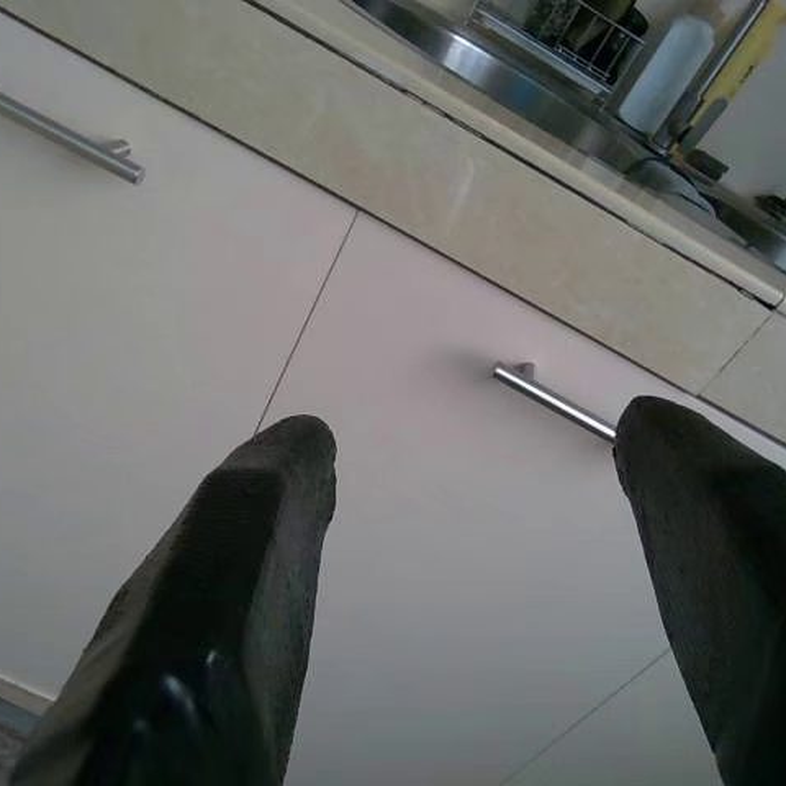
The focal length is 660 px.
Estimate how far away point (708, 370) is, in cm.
40.9
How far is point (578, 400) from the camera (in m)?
0.438
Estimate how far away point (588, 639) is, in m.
0.556
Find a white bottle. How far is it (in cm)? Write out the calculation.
Position in the image: (688, 41)
Opposite edges: (647, 59), (687, 85)
Size in the image = √((687 − 647)² + (85 − 59)²) = 48 px
Actual size ≈ 5.8 cm
Distance from the camera = focal length × actual size ÷ size in the image = 660 × 5.8 ÷ 48 = 79.8 cm
